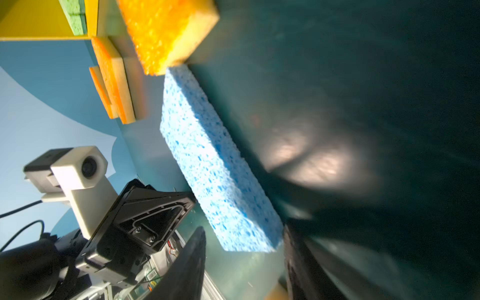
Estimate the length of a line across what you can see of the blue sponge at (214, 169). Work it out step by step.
Actual size ≈ 11.8 cm
Edges: (164, 83), (262, 251)
Apparent size = √((262 − 164)² + (251 − 83)²) = 194 px
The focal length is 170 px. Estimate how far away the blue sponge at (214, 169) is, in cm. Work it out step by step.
Depth = focal length × actual size ÷ apparent size = 170 × 11.8 ÷ 194 = 10.3 cm
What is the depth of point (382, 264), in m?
0.063
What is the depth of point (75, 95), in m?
0.545
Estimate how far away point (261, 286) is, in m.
0.148
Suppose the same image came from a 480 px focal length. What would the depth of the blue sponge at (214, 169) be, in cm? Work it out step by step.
Depth = focal length × actual size ÷ apparent size = 480 × 11.8 ÷ 194 = 29.2 cm
